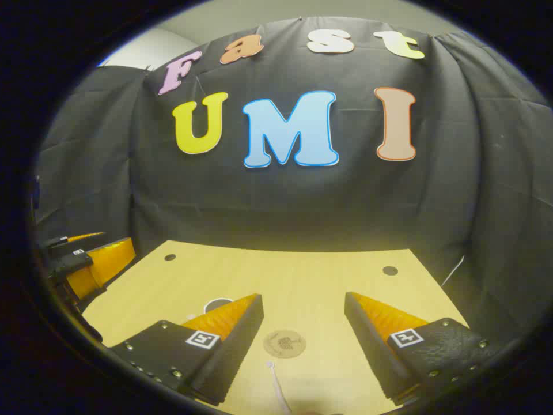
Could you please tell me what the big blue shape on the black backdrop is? It is the letter M.
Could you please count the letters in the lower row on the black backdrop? Three letters.
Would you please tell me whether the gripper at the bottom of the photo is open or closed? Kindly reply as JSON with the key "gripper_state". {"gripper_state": "open"}
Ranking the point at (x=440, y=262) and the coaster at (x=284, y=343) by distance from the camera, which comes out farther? The point at (x=440, y=262) sits farther back.
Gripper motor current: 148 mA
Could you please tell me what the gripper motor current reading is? The gripper motor current is 148 mA.
